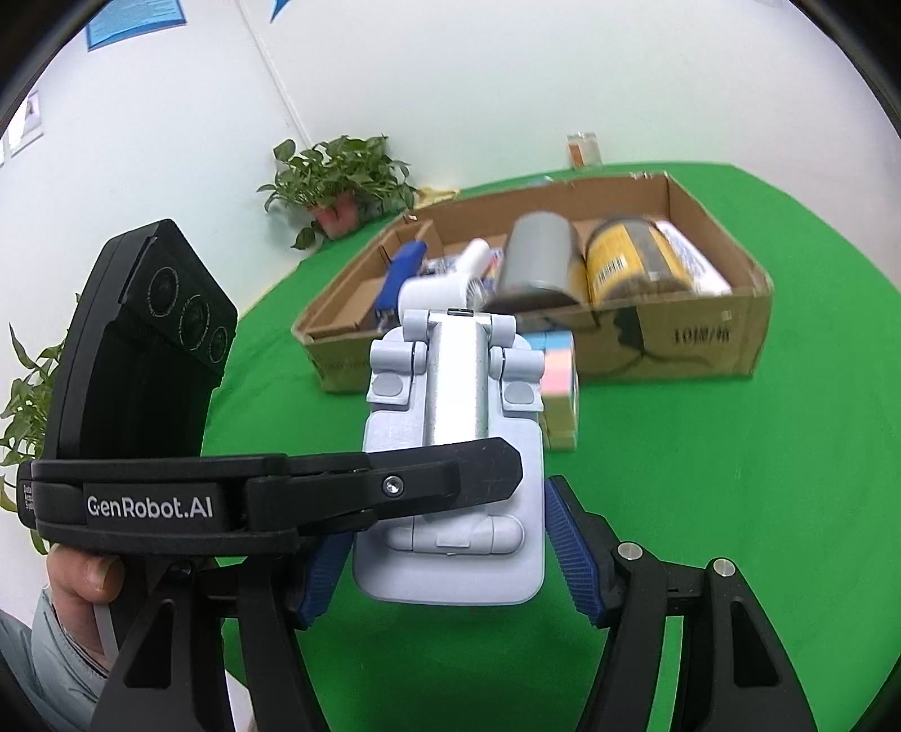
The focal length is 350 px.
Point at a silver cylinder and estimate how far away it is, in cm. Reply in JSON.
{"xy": [458, 339], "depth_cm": 12.7}
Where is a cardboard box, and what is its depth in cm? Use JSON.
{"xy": [680, 334], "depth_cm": 22.0}
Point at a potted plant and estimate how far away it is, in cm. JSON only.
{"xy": [345, 181], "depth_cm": 91.3}
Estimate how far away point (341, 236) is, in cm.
108.1
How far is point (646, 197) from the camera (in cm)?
42.5
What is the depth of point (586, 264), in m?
0.297
